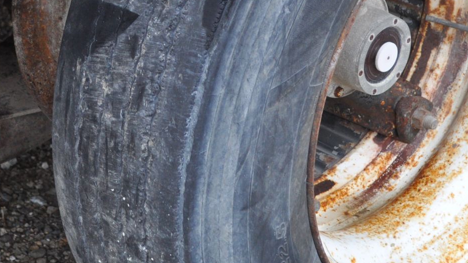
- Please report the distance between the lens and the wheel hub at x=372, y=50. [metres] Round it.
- About 2.09 metres
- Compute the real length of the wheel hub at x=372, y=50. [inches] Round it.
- About 6 inches
